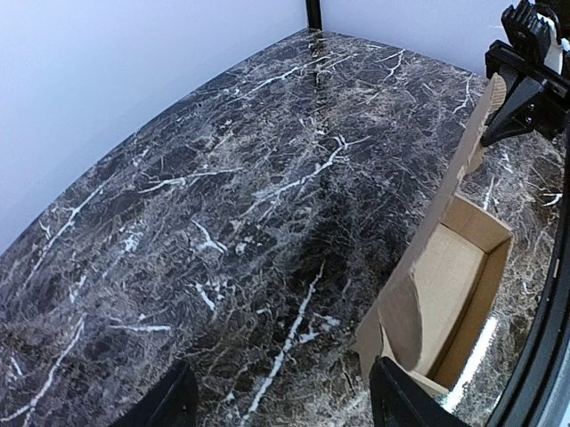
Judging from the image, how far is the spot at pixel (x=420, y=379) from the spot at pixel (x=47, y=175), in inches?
25.5
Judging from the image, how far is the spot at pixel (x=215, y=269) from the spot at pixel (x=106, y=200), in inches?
9.7
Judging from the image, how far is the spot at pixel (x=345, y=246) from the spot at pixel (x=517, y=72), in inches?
10.2
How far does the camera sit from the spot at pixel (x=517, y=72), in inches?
7.8
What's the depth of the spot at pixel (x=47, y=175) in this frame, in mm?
469
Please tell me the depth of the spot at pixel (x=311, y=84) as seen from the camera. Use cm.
55.1
